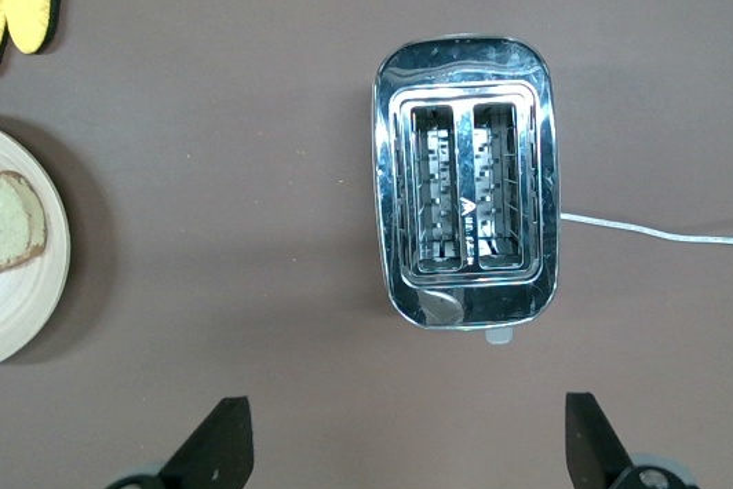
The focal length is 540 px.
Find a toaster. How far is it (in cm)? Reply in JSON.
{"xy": [466, 179], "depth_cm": 45.2}
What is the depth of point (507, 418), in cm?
65.7
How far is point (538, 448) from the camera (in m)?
0.660
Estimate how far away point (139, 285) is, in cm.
64.1
